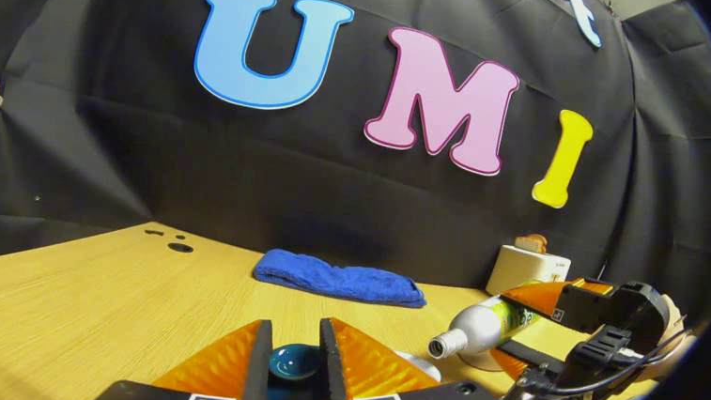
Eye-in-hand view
d(the small white box located at <528, 267>, the folded blue cloth located at <340, 281>) - 49 cm
farther from lens, the wooden table located at <72, 317> or the dark teal lid located at <295, 363> - the wooden table
distance from camera to the small white box located at <528, 267> - 68 cm
depth separation pixel <344, 382> to pixel <98, 207> - 47 cm
closer: pixel <333, 360> or pixel <189, 37> - pixel <333, 360>
spatial distance the wooden table located at <72, 317> to pixel <333, 360> - 28 cm
3D dist the dark teal lid located at <295, 363> to pixel <353, 8> - 78 cm
